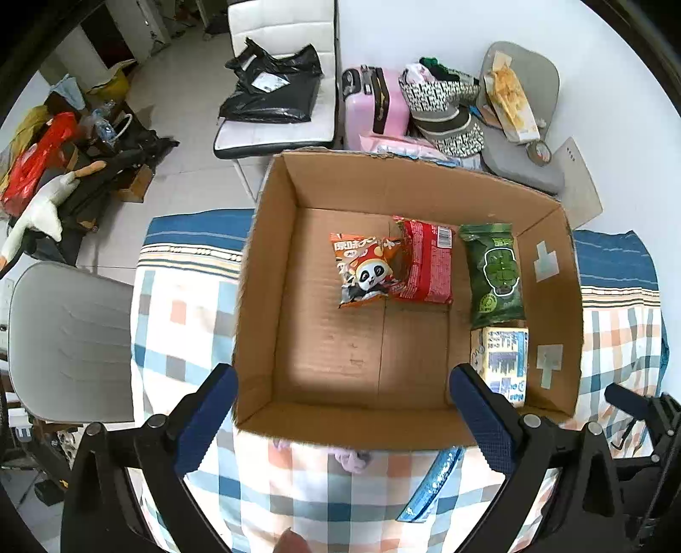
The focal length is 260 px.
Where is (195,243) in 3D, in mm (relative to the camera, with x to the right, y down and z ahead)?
(-201, -61, 315)

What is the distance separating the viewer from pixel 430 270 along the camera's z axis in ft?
0.919

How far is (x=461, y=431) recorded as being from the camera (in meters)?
0.193

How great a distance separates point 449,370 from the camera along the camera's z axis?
0.921 ft

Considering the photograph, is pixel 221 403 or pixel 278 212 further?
pixel 278 212

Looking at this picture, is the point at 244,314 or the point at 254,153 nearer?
the point at 244,314

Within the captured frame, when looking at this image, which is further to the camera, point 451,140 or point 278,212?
point 451,140

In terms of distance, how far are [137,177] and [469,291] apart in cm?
173.6

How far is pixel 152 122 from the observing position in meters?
1.369

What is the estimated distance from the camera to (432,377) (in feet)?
0.915

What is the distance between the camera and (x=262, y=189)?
0.701 ft

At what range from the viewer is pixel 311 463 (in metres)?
0.257

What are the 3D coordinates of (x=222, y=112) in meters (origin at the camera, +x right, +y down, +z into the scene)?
(-0.434, -0.639, 0.720)

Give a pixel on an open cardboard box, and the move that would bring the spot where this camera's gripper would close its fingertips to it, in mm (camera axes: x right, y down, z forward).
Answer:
(273, 272), offset (-70, -50, 129)

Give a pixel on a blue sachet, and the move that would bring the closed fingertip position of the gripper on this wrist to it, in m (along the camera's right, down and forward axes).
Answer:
(430, 485), offset (0.107, 0.204, 0.105)

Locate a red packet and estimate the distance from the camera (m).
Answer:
(426, 264), 0.280 m

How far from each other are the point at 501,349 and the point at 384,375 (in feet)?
0.439

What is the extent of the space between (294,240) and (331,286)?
2.88 inches

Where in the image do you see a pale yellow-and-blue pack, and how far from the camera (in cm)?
(505,362), 23.4 cm

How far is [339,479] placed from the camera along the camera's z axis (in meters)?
0.252

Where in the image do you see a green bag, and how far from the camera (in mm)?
(496,272), 263 mm

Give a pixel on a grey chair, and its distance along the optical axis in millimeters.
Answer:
[512, 162], 722 millimeters

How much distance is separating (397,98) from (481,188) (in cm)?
69.4
